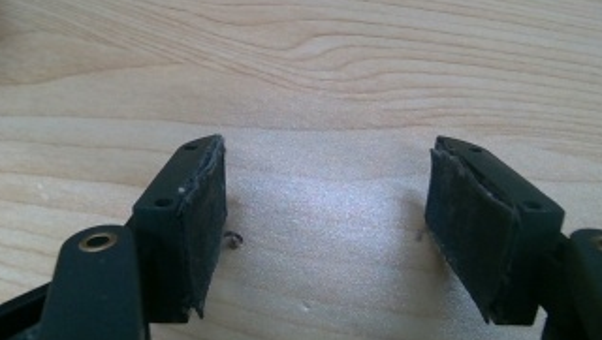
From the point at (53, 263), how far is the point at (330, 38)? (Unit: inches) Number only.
4.1
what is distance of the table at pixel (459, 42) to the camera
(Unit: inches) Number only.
5.4
